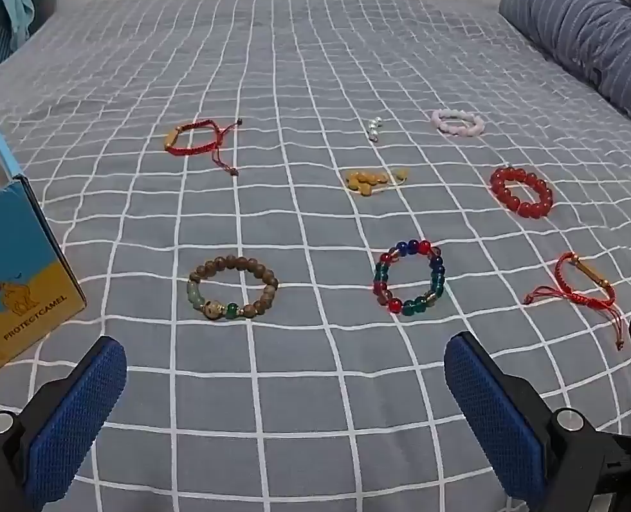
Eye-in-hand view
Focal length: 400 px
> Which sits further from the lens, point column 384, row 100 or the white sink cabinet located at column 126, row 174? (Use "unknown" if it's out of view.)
unknown
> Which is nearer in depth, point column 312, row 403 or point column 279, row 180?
Point column 312, row 403
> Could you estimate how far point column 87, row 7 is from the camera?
0.880 metres
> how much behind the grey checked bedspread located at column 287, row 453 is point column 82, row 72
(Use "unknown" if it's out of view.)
0.416 metres
